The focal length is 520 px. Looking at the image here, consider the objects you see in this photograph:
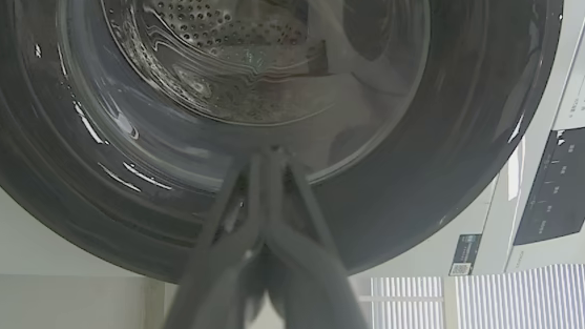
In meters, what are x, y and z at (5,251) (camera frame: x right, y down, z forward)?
(-0.334, 0.101, 0.598)

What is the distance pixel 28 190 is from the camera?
1.491ft

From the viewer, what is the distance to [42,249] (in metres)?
0.593

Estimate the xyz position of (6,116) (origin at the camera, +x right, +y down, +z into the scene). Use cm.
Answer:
(-23.7, -4.0, 41.9)

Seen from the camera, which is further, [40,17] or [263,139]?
[263,139]

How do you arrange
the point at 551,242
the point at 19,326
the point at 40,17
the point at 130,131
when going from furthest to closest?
the point at 19,326 > the point at 551,242 > the point at 130,131 > the point at 40,17

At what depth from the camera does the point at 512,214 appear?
0.564 m

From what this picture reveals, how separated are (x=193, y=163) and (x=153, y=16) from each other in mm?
147

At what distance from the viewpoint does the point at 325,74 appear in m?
0.476

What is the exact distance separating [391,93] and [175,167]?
222mm

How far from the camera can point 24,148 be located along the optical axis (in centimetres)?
43.5

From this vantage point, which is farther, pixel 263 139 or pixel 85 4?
pixel 263 139

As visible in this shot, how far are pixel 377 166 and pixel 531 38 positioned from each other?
16.8 cm

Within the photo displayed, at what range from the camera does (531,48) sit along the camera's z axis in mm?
388

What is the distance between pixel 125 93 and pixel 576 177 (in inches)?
18.56

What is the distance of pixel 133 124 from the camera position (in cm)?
48.4

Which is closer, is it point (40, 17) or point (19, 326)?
point (40, 17)

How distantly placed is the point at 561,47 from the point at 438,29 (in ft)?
0.411

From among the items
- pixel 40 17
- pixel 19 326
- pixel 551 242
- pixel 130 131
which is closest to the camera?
pixel 40 17

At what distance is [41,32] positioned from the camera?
400 mm

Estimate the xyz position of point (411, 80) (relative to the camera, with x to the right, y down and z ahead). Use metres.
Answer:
(0.100, -0.072, 0.437)

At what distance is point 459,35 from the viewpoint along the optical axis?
399 millimetres

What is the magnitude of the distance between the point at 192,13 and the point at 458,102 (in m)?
0.246
